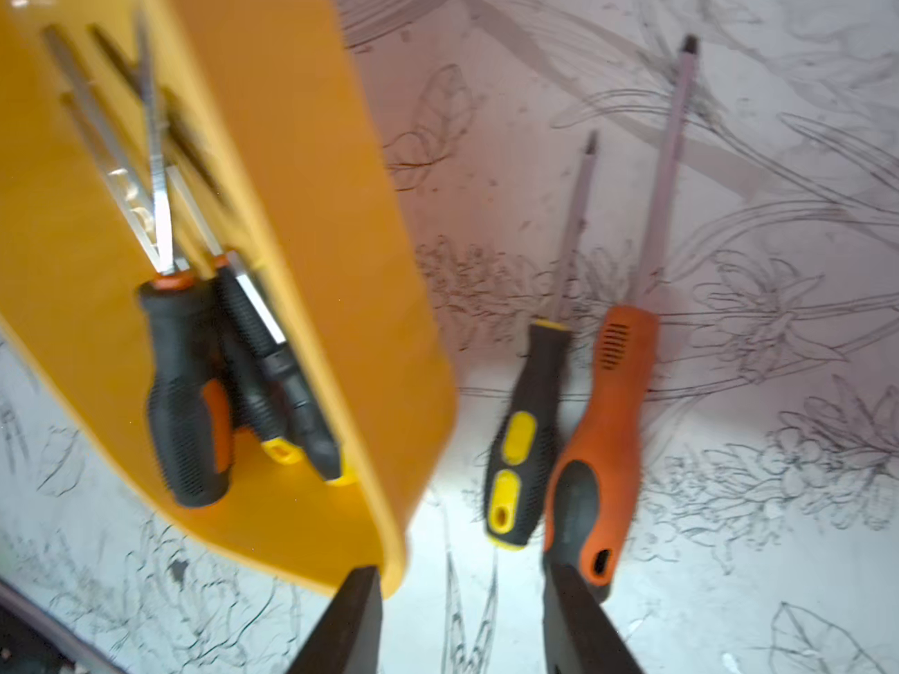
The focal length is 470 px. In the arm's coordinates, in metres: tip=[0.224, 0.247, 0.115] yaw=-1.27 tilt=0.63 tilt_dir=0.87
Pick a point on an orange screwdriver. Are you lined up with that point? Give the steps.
Orange screwdriver: at (607, 418)
Going straight down, the gripper lands at: (546, 490)
Gap right in the picture ≈ 0.022 m
Gap up in the picture ≈ 0.026 m
Picture right, in the arm's axes = (cos(yaw), sin(yaw)) = (cos(-1.27), sin(-1.27)) = (0.296, -0.955)
Picture up, in the arm's axes = (-sin(yaw), cos(yaw)) = (0.955, 0.296)
Move = gap right × picture right + gap up × picture up = 0.022 × (0.296, -0.955) + 0.026 × (0.955, 0.296) = (0.031, -0.013) m
Target = tip + move = (0.224, 0.247) + (0.031, -0.013) = (0.255, 0.234) m
Length of the move = √(0.031² + (-0.013)²) = 0.034 m
Lined up (within 0.02 m)? 0.034 ≥ 0.02, so no
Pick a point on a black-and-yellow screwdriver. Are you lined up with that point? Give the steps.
Black-and-yellow screwdriver: at (524, 439)
Going straight down, the gripper lands at: (546, 490)
Gap right in the picture ≈ -0.008 m
Gap up in the picture ≈ 0.017 m
Picture right, in the arm's axes = (cos(yaw), sin(yaw)) = (cos(-1.27), sin(-1.27)) = (0.296, -0.955)
Picture up, in the arm's axes = (-sin(yaw), cos(yaw)) = (0.955, 0.296)
Move = gap right × picture right + gap up × picture up = -0.008 × (0.296, -0.955) + 0.017 × (0.955, 0.296) = (0.014, 0.013) m
Target = tip + move = (0.224, 0.247) + (0.014, 0.013) = (0.238, 0.260) m
Length of the move = √(0.014² + 0.013²) = 0.019 m
Lined up (within 0.02 m)? 0.019 < 0.02, so yes
